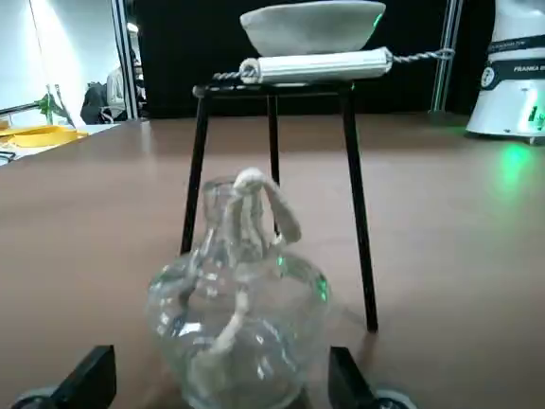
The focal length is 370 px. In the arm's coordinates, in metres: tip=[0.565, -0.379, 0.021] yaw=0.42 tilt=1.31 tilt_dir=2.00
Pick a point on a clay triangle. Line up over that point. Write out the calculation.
Clay triangle: at (312, 67)
Spot straight below the gripper: (224, 351)
Error right in the picture ≈ 0.043 m
Error up in the picture ≈ 0.044 m
Picture right, in the arm's axes = (cos(yaw), sin(yaw)) = (cos(0.42), sin(0.42)) = (0.913, 0.408)
Picture up, in the arm's axes = (-sin(yaw), cos(yaw)) = (-0.408, 0.913)
Move = error right × picture right + error up × picture up = 0.043 × (0.913, 0.408) + 0.044 × (-0.408, 0.913) = (0.021, 0.058) m
New position = tip + move = (0.565, -0.379) + (0.021, 0.058) = (0.586, -0.321) m
Distance to move = √(0.021² + 0.058²) = 0.062 m
Already lined up (within 0.02 m)? 0.062 ≥ 0.02, so no
